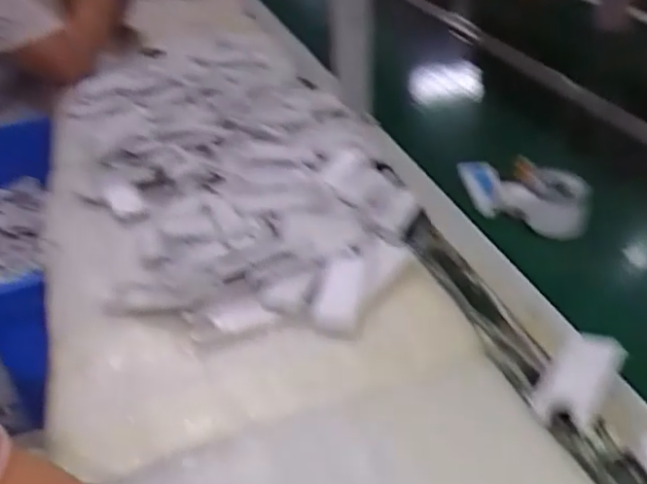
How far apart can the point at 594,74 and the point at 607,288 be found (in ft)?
2.03

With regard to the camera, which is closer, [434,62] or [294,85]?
[294,85]

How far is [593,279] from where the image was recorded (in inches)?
40.74

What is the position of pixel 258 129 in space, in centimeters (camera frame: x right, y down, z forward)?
(-8.6, -14.8, 83.6)

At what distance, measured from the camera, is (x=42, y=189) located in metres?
1.10

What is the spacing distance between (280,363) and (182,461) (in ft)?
0.36

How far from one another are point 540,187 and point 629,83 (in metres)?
0.87

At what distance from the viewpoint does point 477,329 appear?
56.6 cm

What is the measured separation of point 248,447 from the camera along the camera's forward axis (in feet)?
1.57

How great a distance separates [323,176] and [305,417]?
324 millimetres

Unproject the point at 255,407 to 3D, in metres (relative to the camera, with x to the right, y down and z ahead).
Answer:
(-0.053, 0.129, 0.500)

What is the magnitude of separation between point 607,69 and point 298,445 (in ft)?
4.11

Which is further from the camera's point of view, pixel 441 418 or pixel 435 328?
pixel 435 328

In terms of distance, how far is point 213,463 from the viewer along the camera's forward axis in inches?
18.58

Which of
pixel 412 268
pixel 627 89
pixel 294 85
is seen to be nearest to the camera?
pixel 412 268

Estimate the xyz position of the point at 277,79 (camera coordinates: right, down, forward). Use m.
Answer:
(-0.073, -0.261, 1.017)

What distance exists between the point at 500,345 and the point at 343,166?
0.30m

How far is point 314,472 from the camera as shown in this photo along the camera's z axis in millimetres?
463

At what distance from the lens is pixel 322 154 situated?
0.77m

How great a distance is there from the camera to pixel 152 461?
1.561 feet

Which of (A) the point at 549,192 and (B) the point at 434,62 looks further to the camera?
(B) the point at 434,62

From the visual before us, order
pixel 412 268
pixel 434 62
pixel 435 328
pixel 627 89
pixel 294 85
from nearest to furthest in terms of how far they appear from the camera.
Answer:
pixel 435 328 < pixel 412 268 < pixel 294 85 < pixel 627 89 < pixel 434 62

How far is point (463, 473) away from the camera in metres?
0.45
